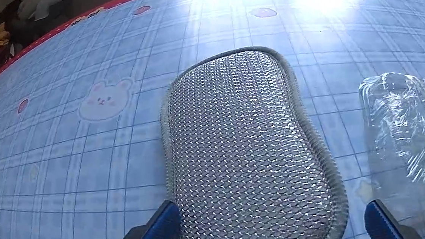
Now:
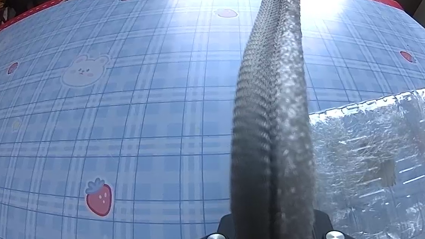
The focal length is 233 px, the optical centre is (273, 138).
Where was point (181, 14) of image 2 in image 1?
[210, 19]
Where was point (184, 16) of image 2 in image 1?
[215, 21]
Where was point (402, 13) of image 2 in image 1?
out of view
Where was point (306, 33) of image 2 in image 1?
[356, 28]
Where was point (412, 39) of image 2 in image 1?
out of view
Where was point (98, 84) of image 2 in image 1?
[124, 114]
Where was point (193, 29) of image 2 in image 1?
[230, 34]
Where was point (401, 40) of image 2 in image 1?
out of view
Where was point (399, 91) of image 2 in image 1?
out of view
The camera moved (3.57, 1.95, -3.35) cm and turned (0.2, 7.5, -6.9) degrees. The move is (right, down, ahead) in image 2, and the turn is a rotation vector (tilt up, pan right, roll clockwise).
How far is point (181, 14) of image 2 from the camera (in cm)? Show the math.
In image 1: (210, 19)
Lens distortion: too large to triangulate
Depth by eye ≈ 24.8 cm
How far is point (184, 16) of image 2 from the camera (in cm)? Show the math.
In image 1: (215, 21)
Lens distortion: too large to triangulate
Depth by eye ≈ 24.6 cm
